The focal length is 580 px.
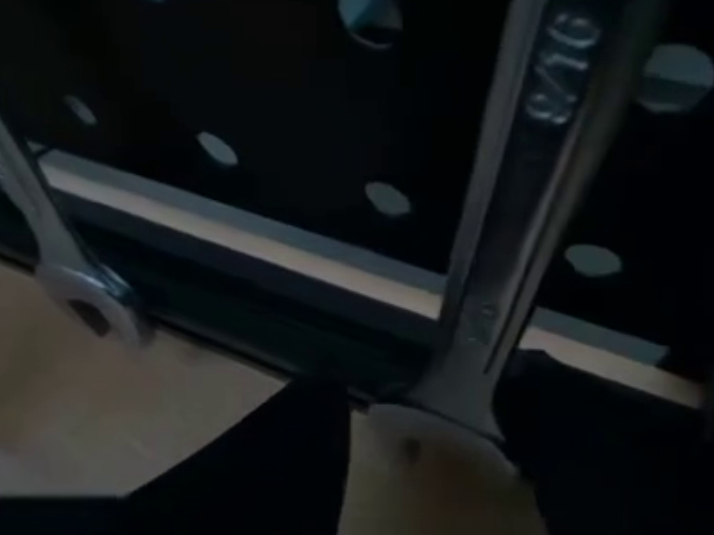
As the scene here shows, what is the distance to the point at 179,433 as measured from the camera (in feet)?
0.45

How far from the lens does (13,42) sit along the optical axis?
4.00 inches

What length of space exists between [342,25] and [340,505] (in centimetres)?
6.8

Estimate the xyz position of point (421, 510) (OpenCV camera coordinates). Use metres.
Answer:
(0.014, 0.051, 0.122)

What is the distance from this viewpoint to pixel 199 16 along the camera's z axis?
77mm

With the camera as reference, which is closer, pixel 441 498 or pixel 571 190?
pixel 571 190

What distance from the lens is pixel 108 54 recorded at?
0.304ft

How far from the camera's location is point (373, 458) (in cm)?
12.8

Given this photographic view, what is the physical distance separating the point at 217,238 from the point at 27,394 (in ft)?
0.22

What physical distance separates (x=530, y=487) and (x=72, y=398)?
11.1 cm

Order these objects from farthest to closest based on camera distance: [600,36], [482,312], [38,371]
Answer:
1. [38,371]
2. [482,312]
3. [600,36]

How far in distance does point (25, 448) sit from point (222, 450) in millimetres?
99

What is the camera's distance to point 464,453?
0.398 feet

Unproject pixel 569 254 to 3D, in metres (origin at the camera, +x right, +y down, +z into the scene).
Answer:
(0.030, -0.002, 0.081)

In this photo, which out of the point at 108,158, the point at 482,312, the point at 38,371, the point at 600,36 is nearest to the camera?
the point at 600,36

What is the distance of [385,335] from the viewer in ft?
0.40

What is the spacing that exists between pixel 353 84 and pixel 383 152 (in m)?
0.01

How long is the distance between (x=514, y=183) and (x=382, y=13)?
0.02 m

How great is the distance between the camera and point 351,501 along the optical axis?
0.12 metres

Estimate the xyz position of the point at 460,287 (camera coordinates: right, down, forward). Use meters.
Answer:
(0.014, 0.003, 0.080)

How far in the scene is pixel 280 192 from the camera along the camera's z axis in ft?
0.34

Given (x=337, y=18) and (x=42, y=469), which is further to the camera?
(x=42, y=469)

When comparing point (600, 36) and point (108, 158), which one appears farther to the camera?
point (108, 158)
